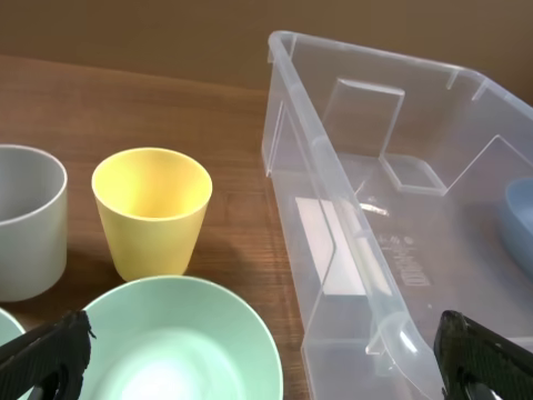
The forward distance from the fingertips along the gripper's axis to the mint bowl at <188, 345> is 0.105 m.
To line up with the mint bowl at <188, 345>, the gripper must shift left.
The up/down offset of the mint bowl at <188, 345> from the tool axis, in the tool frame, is 0.122 m down.
